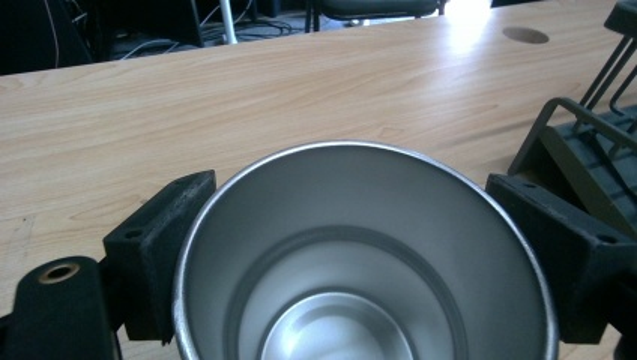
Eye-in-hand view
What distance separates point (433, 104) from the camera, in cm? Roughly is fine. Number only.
27
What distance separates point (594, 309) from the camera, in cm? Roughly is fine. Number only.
7
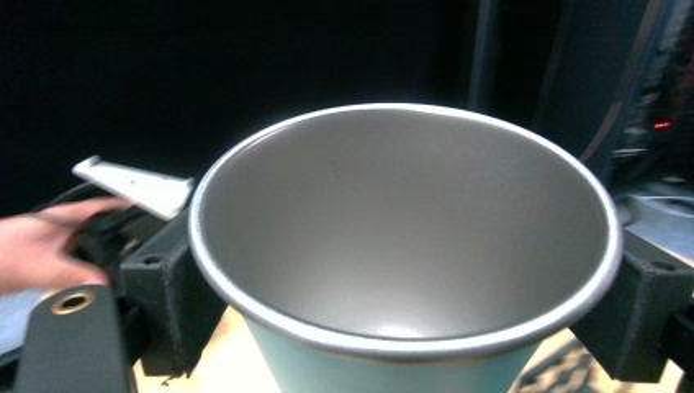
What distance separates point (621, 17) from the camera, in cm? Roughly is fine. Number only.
105
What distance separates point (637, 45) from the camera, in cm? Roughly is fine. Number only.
105
